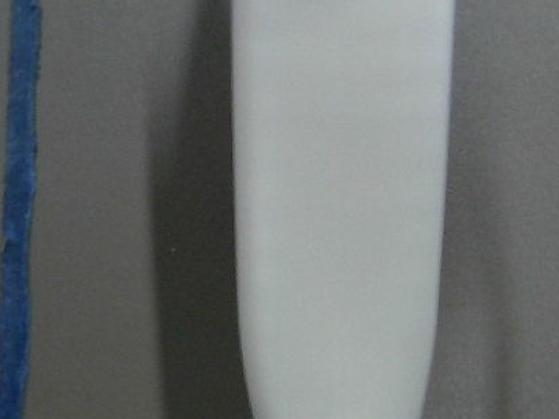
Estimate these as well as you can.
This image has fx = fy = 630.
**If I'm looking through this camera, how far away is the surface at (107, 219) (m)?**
Depth: 0.194 meters.

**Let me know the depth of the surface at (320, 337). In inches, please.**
Looks like 4.4 inches.

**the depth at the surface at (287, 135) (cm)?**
It's roughly 11.0 centimeters from the lens.

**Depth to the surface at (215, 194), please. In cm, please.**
Roughly 19.5 centimeters from the viewpoint.

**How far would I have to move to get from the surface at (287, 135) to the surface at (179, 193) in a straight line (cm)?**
Looks like 9.1 centimeters.

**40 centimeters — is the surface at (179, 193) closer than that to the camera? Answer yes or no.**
Yes

